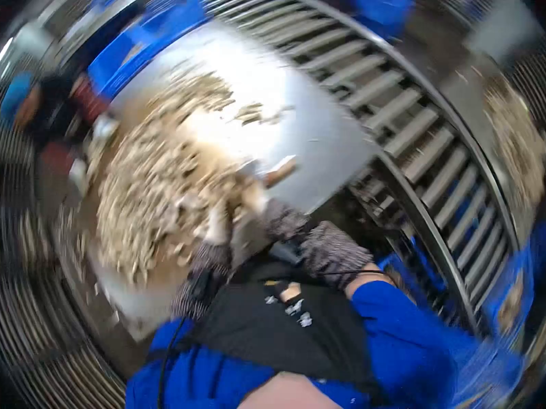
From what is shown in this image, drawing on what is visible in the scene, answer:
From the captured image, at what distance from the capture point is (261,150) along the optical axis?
0.706 metres

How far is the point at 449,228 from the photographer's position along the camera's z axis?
64.7cm

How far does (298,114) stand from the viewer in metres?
0.719

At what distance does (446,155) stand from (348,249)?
0.765 meters

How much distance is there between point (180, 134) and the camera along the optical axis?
70.9 cm

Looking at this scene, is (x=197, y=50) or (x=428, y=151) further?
(x=197, y=50)

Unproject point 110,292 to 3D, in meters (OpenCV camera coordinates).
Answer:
(-0.736, 0.400, 0.667)

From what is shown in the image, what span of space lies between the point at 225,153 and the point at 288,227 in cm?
40.0

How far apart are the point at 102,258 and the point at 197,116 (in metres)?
0.736

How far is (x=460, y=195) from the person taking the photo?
0.661 metres

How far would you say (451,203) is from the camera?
657 millimetres

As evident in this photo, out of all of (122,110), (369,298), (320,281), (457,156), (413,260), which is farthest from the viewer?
(413,260)

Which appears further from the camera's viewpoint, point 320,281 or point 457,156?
point 457,156

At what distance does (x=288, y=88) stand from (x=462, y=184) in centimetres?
90.3

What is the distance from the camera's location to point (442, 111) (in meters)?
0.684

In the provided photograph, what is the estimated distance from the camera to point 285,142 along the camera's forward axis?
0.708 meters

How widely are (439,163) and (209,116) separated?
0.979 m

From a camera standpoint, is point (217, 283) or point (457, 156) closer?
point (217, 283)

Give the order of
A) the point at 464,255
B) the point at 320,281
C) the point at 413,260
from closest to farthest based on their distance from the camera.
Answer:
the point at 320,281 < the point at 464,255 < the point at 413,260

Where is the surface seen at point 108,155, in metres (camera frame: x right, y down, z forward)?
(-0.823, -0.243, 0.784)

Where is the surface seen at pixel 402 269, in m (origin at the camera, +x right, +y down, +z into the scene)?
(0.833, 0.421, 1.113)

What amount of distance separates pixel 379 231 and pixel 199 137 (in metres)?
1.090

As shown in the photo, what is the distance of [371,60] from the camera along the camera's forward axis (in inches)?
29.43
